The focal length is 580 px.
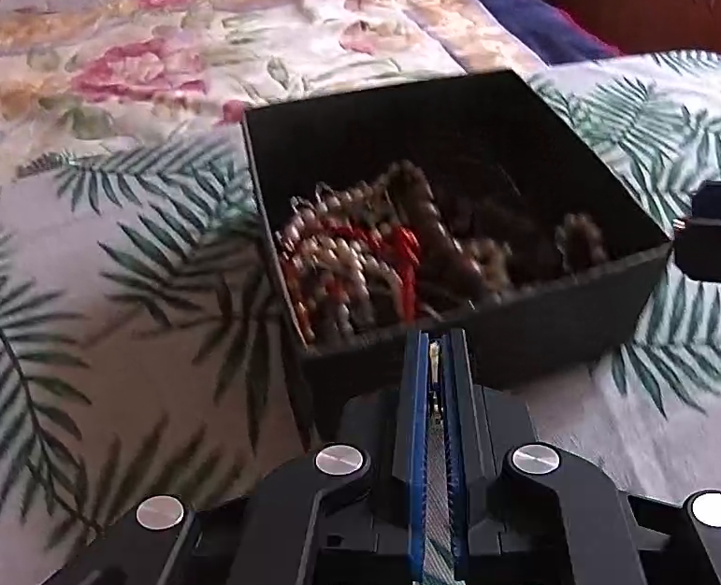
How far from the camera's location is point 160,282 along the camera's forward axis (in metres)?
0.24

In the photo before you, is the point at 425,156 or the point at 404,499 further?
the point at 425,156

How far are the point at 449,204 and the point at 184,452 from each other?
15.3 centimetres

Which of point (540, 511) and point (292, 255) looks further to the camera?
point (292, 255)

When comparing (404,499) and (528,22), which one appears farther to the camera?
(528,22)

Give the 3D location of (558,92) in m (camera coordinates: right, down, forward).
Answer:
(0.126, -0.126, 0.335)

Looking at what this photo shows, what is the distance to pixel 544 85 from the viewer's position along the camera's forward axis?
0.34m

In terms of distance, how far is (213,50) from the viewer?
98.0 cm

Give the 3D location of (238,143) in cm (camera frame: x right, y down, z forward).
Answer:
(-6.8, -8.0, 30.5)

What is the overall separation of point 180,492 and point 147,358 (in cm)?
5.9

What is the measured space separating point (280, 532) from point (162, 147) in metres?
0.28

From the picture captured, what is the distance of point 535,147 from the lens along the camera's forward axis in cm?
23.7

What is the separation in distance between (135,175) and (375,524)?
0.26 metres

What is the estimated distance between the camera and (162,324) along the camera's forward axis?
22.7 cm

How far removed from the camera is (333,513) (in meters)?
0.08

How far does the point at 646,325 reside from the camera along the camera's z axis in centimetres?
21.7

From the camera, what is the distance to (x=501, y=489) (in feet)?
0.25

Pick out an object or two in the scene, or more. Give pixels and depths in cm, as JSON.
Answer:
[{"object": "flowered bedspread", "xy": [158, 67], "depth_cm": 93.9}, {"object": "black box", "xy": [530, 316], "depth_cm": 16.8}]
